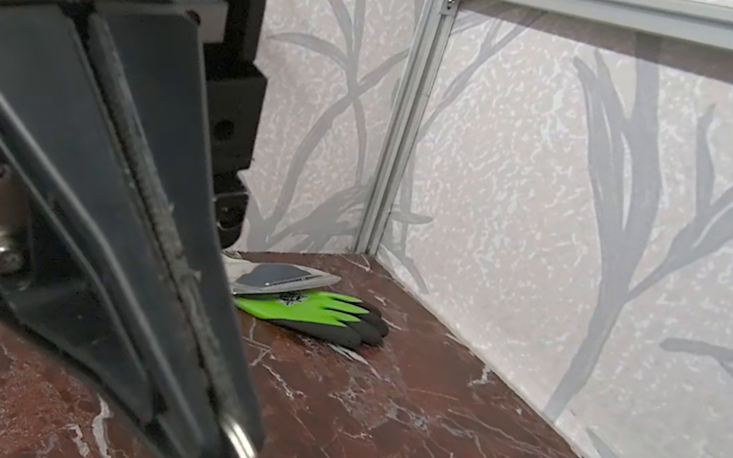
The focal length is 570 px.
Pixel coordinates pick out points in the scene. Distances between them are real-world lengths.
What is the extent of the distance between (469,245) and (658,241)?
0.240 metres

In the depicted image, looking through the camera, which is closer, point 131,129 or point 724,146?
point 131,129

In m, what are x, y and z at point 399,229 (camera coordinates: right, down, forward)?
(0.042, 0.005, 0.946)

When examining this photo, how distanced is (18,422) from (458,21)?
73.7cm

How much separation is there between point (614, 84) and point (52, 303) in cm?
67.7

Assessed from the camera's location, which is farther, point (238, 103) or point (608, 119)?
point (608, 119)

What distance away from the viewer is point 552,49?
0.752 meters

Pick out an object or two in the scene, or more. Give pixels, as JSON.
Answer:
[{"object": "keyring", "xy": [247, 457]}]

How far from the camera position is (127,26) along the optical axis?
0.102m

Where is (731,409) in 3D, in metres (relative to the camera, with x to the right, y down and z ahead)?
(0.316, 0.155, 0.580)

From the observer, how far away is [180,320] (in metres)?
0.081

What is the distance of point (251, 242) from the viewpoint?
0.890 m

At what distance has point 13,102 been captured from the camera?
83 mm

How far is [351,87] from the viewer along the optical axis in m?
0.872

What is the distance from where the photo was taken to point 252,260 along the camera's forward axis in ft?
2.627

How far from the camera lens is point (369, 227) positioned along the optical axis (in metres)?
0.970

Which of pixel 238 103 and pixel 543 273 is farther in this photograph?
pixel 543 273

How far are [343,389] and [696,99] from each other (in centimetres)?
42.2
